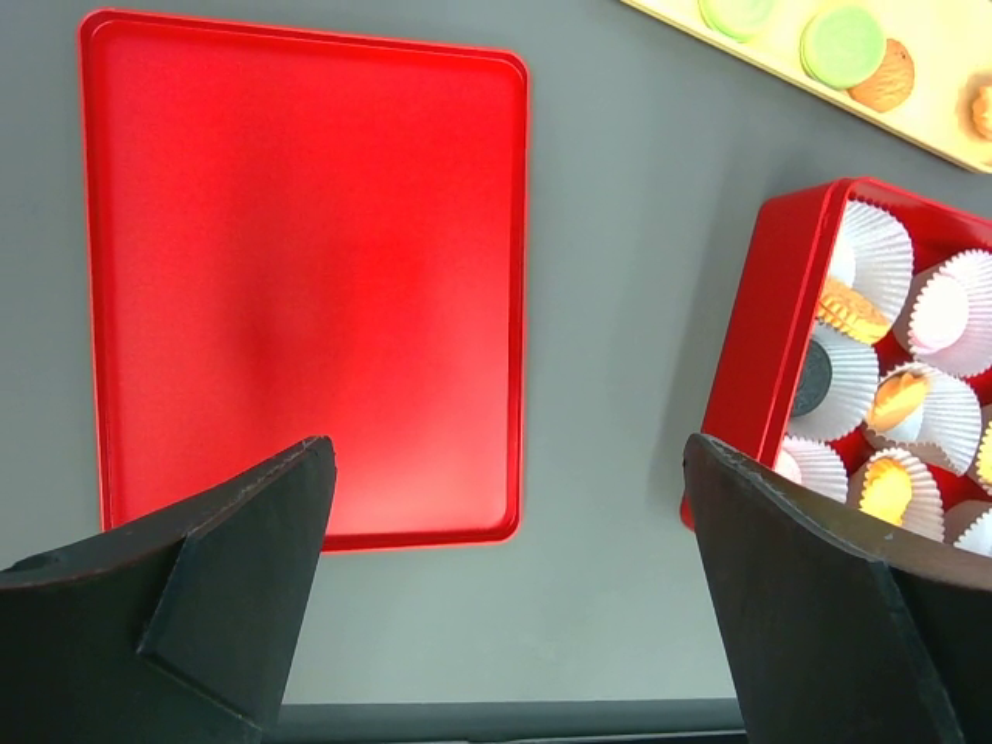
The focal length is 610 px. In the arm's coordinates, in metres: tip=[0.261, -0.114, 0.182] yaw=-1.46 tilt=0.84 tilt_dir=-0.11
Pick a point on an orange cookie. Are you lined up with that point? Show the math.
Orange cookie: at (887, 89)
Going straight down, the gripper lands at: (434, 393)
Gap right in the picture: about 0.257 m
Gap up in the picture: about 0.170 m
Picture right, in the arm's axes = (cos(yaw), sin(yaw)) = (cos(-1.46), sin(-1.46)) = (0.111, -0.994)
Picture up, in the arm's axes = (-sin(yaw), cos(yaw)) = (0.994, 0.111)
Move = gap right * picture right + gap up * picture up = 0.257 * (0.111, -0.994) + 0.170 * (0.994, 0.111) = (0.198, -0.237) m
New position = tip + move = (0.261, -0.114) + (0.198, -0.237) = (0.459, -0.351) m
Distance to move = sqrt(0.198^2 + (-0.237)^2) = 0.309 m
Lined up (within 0.02 m)? 0.309 >= 0.02, so no
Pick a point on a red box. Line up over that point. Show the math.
Red box: at (797, 225)
Going straight down, the gripper lands at: (434, 393)
Gap right in the picture: about 0.180 m
Gap up in the picture: about 0.085 m
Picture right, in the arm's axes = (cos(yaw), sin(yaw)) = (cos(-1.46), sin(-1.46)) = (0.111, -0.994)
Picture up, in the arm's axes = (-sin(yaw), cos(yaw)) = (0.994, 0.111)
Move = gap right * picture right + gap up * picture up = 0.180 * (0.111, -0.994) + 0.085 * (0.994, 0.111) = (0.104, -0.169) m
New position = tip + move = (0.261, -0.114) + (0.104, -0.169) = (0.365, -0.283) m
Distance to move = sqrt(0.104^2 + (-0.169)^2) = 0.198 m
Lined up already (within 0.02 m)? 0.198 >= 0.02, so no
